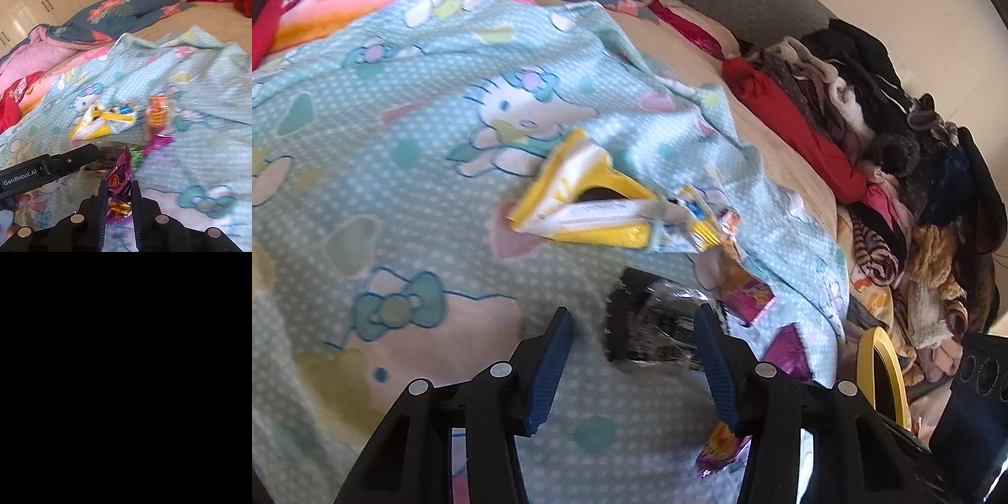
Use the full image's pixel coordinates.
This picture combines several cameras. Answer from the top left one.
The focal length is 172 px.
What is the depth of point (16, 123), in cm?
47.5
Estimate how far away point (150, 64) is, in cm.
27.0
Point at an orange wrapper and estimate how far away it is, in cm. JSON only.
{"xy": [157, 112], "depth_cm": 19.7}
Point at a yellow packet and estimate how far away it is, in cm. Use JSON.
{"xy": [101, 122], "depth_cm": 23.2}
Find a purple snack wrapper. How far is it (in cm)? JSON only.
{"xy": [119, 181], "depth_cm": 13.1}
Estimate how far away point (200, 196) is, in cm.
12.8
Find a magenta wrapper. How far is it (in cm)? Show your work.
Pixel: (160, 140)
Edges: (143, 148), (170, 135)
Span in pixels = √((170 − 143)² + (148 − 135)²) = 30 px
Physical span ≈ 3.0 cm
Distance from the camera = focal length × physical span ÷ span in pixels = 172 × 3.0 ÷ 30 = 17.2 cm
